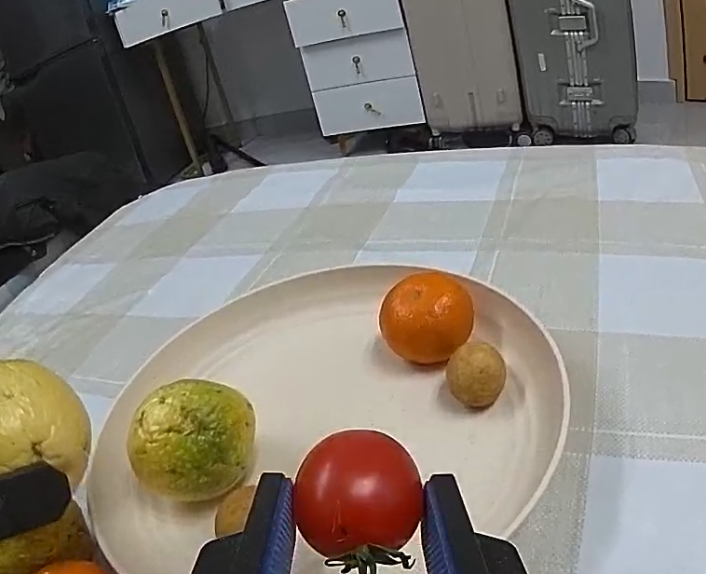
Prompt: Give me the depth of pixel (8, 379). (in inches)
Response: The depth is 6.3 inches.

Prompt: Measure how far pixel (444, 425) and pixel (171, 357) are from each other. (in inches)
Response: ~5.4 inches

Prompt: Let me check the distance from pixel (94, 362) to pixel (563, 413). (in inches)
Response: Roughly 11.1 inches in a straight line.

Prompt: Estimate how far from the lens pixel (563, 413) is. (in inches)
Response: Looks like 7.4 inches.

